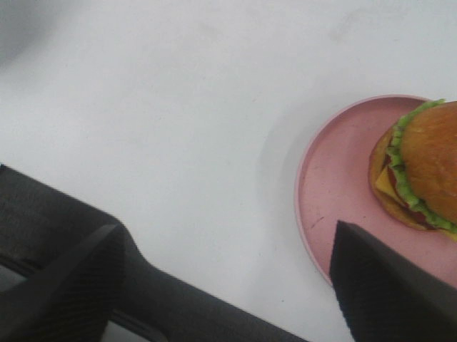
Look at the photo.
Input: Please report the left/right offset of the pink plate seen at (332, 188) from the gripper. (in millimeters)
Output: Right 106 millimeters.
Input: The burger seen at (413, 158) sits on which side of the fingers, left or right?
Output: Right.
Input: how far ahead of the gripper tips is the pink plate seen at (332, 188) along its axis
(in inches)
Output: About 8 inches.
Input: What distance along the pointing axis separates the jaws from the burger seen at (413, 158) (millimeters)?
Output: About 163 millimeters.
